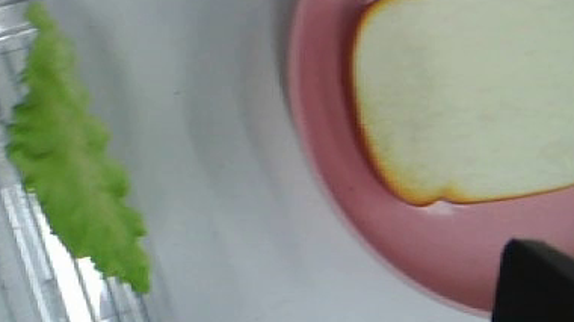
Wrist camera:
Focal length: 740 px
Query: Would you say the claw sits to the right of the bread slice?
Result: no
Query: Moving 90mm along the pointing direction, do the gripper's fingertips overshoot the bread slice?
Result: no
